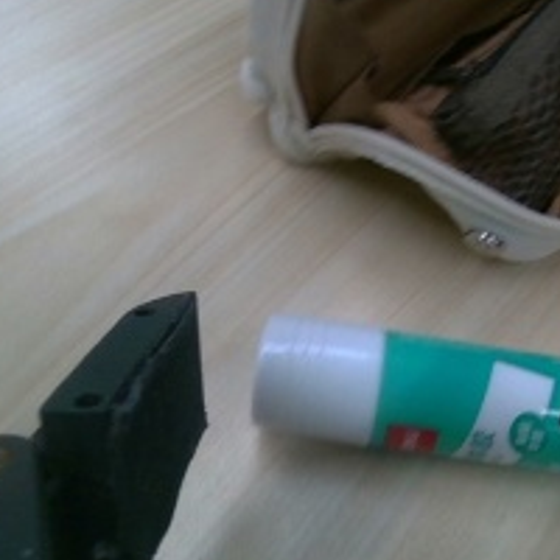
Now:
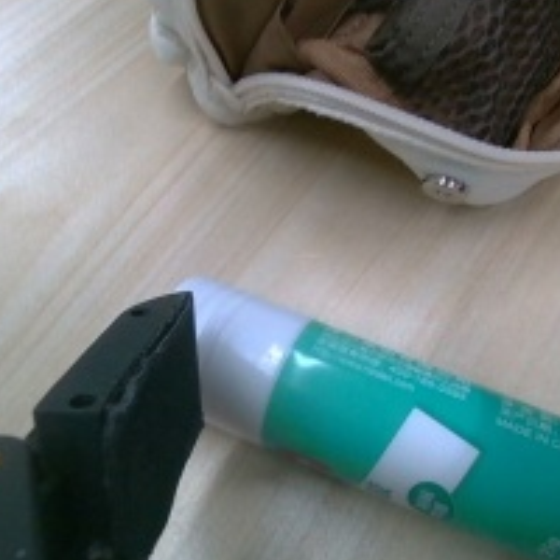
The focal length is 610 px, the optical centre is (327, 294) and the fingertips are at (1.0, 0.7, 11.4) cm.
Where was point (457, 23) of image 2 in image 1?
[513, 105]
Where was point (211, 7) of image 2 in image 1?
[306, 64]
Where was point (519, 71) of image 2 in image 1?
out of view
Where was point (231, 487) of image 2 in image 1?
[270, 474]
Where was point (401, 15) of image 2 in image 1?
[466, 92]
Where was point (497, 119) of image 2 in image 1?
[536, 188]
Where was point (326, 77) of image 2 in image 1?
[395, 134]
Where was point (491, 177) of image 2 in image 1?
[526, 238]
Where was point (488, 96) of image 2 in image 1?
[531, 168]
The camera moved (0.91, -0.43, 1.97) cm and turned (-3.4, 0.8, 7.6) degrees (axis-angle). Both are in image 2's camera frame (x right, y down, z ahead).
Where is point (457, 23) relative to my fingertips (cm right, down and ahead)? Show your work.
Same point in image 1: (513, 105)
Lens distortion: small
With the camera's turn undone = (513, 105) rotated by (3.4, -0.8, -7.6) degrees = (478, 42)
Shift in x = 478 - 457 = 21 px
Pixels from centre = 478 - 327 = 151 px
Depth = (focal length * move right - pixels from centre * move ahead) / shift = (610 * 0.91 - 151 * 1.97) / 21 = (555.1 - 297.47) / 21 = 257.63 / 21 = 12.3 cm
Right of the camera = (x - centre x) * depth / focal length = (457 - 327) * 12.3 / 610 = 2.6 cm
Down from the camera = (y - centre y) * depth / focal length = (23 - 294) * 12.3 / 610 = -5.5 cm
Offset = (right, down, depth) - fingertips = (2.6, -5.5, 12.3) - (1.0, 0.7, 11.4) = (1.6, -6.2, 0.9) cm
Between the fingers? no
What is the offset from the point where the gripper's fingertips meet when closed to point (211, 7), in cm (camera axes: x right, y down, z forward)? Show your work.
Same point in image 1: (306, 64)
Lens distortion: small
With the camera's turn undone = (306, 64) rotated by (3.4, -0.8, -7.6) degrees = (263, 27)
Shift in x = 263 - 211 = 52 px
Pixels from centre = 263 - 327 = -64 px
Depth = (focal length * move right - pixels from centre * move ahead) / shift = (610 * 0.91 - (-64) * 1.97) / 52 = (555.1 - (-126.08)) / 52 = 681.18 / 52 = 13.1 cm
Right of the camera = (x - centre x) * depth / focal length = (211 - 327) * 13.1 / 610 = -2.5 cm
Down from the camera = (y - centre y) * depth / focal length = (7 - 294) * 13.1 / 610 = -6.2 cm
Offset = (right, down, depth) - fingertips = (-2.5, -6.2, 13.1) - (1.0, 0.7, 11.4) = (-3.5, -6.9, 1.7) cm
Between the fingers? no
